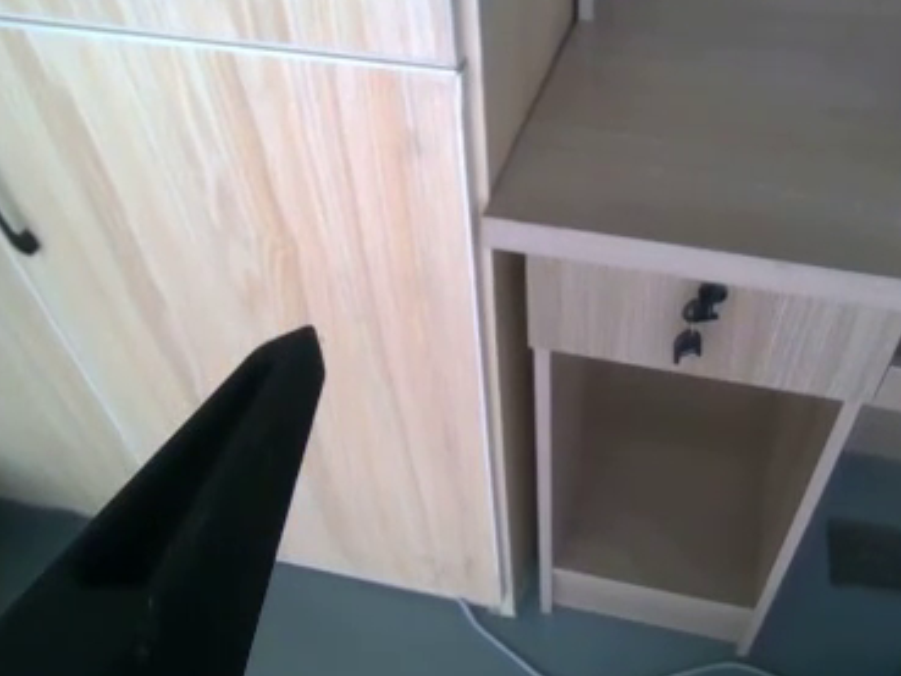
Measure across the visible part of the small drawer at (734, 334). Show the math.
Actual span ≈ 28.6 cm
Edges: (532, 301), (888, 359)
Apparent span = sqrt((888 - 532)^2 + (359 - 301)^2) = 361 px
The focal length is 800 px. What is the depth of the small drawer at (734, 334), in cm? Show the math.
Depth = focal length * actual span / apparent span = 800 * 28.6 / 361 = 63.4 cm
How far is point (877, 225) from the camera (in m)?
0.591
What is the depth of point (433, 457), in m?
0.822
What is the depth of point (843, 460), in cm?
124.8
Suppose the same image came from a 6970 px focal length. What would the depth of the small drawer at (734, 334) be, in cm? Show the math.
Depth = focal length * actual span / apparent span = 6970 * 28.6 / 361 = 552.2 cm
